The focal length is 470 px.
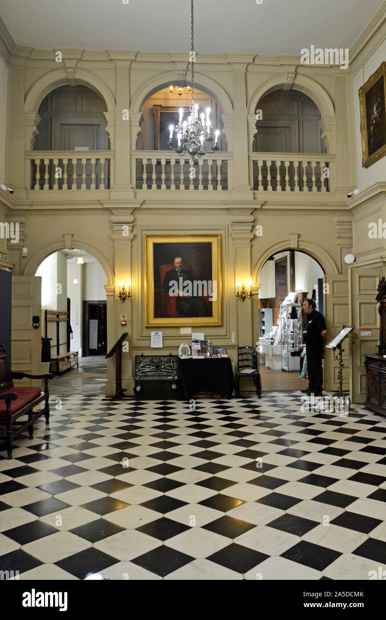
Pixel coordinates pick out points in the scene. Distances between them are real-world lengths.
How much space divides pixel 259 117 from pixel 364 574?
940 cm

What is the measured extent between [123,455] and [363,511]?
9.15 feet

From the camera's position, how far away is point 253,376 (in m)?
9.56

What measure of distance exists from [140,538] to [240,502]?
1038 millimetres

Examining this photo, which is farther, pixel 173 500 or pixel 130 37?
pixel 130 37

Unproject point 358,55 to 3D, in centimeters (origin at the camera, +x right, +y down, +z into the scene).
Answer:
(341, -524, 971)

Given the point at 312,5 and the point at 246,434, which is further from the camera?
the point at 312,5

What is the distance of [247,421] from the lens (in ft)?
24.0

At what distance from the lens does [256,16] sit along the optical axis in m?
8.92

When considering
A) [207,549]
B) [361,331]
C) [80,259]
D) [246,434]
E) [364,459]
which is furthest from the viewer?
[80,259]

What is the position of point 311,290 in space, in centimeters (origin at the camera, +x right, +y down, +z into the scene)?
(372, -61, 1475)

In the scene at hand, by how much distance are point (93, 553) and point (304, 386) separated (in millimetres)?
8319

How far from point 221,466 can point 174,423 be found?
2.26 metres

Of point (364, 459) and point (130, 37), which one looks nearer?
point (364, 459)

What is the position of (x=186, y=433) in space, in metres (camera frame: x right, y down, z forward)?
(-0.09, 1.73, 6.62)

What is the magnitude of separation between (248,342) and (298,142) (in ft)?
17.2

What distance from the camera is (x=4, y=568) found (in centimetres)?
300

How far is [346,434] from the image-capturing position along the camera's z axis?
645cm

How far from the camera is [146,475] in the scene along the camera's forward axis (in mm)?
4816

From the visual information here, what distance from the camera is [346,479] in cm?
464

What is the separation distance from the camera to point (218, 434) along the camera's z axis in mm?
6520

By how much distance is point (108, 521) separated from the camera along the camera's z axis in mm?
3715

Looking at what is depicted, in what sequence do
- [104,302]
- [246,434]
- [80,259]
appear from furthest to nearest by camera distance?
[104,302]
[80,259]
[246,434]
